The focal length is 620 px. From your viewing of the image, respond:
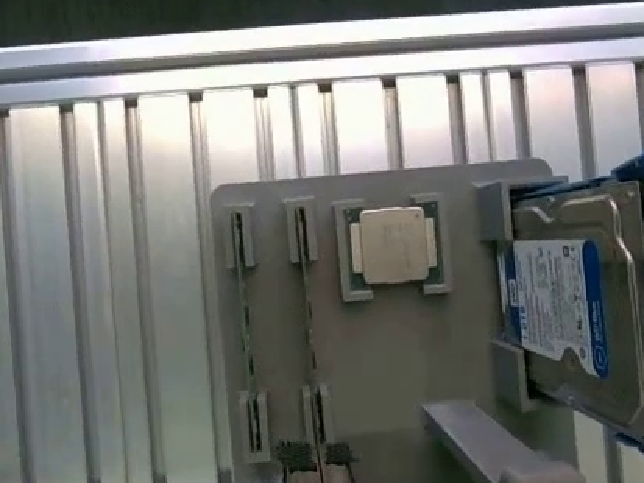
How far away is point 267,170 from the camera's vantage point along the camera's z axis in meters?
0.379

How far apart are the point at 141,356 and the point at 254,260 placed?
0.091 metres

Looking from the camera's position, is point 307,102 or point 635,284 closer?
point 635,284

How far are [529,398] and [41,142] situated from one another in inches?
12.67

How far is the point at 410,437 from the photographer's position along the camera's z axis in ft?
1.223

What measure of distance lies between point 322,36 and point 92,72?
0.472 feet

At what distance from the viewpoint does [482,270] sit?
0.377 metres

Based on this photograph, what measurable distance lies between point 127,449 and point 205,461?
0.157 feet

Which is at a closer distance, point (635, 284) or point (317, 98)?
point (635, 284)

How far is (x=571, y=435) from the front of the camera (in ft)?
1.255

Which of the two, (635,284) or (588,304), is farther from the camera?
(588,304)

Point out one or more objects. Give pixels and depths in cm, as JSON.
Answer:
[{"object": "silver processor chip", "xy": [393, 242], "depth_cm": 35.9}, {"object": "blue-labelled hard drive", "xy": [585, 306], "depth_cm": 27.5}]

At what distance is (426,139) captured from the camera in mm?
383

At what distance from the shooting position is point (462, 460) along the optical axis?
302mm

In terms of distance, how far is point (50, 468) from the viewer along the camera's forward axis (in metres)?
0.363

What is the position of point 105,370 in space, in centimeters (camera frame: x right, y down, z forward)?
(-13.2, 7.8, 36.7)

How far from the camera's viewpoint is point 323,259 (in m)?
0.368

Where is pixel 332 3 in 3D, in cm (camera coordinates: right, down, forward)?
(2.2, -48.3, 124.1)
